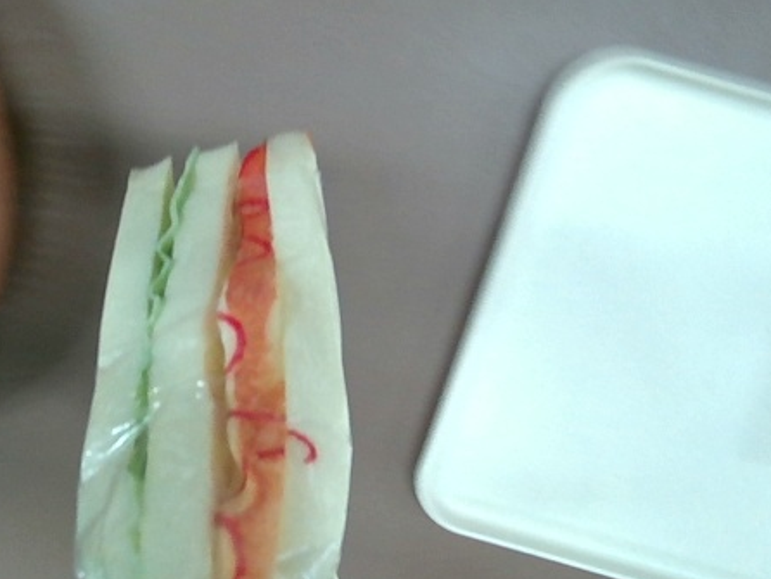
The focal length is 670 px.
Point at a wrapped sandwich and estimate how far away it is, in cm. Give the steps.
Position in the image: (218, 453)
Endpoints: (89, 422), (348, 422)
Span in pixels = 348 − 89 = 259 px
True span ≈ 4.0 cm
Distance = focal length × true span / span in pixels = 670 × 4.0 / 259 = 10.3 cm
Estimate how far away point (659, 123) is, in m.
0.318
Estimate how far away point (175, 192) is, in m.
0.125
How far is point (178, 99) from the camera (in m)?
0.341
